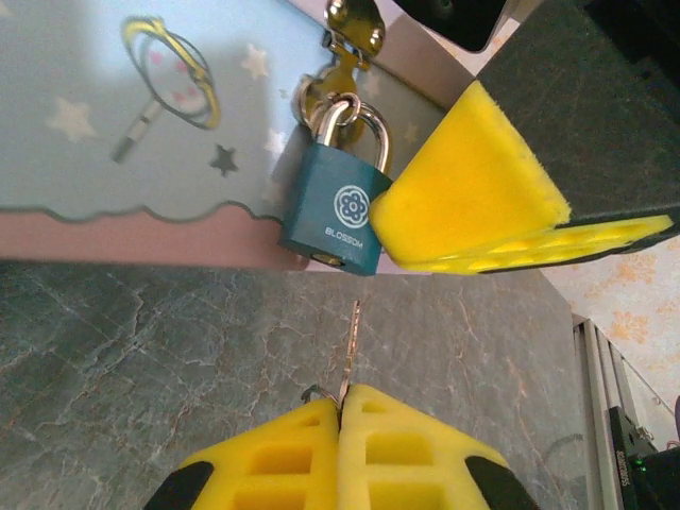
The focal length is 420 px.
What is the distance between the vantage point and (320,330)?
0.22 metres

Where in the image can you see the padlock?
[338, 207]

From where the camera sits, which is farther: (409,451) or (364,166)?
(364,166)

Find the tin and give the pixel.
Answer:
(106, 128)

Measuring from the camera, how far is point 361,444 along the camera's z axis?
0.07m

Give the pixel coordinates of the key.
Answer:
[350,345]

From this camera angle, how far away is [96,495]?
0.392ft

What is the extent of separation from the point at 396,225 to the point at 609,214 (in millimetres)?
41

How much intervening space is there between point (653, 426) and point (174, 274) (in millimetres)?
601

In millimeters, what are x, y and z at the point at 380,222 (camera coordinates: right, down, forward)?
(10, -7, 90)

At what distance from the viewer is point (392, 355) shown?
25.4 centimetres

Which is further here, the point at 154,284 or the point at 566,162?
the point at 154,284

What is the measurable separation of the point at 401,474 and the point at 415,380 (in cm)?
20.3

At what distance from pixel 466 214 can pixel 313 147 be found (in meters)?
0.04

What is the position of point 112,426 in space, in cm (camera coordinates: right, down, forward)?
(-7.1, 5.5, 13.2)

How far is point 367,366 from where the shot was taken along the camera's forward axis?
0.761 feet

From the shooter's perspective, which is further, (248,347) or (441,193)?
(248,347)

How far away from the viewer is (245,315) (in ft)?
0.65

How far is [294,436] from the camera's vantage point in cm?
7.3

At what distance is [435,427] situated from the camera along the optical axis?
0.241ft
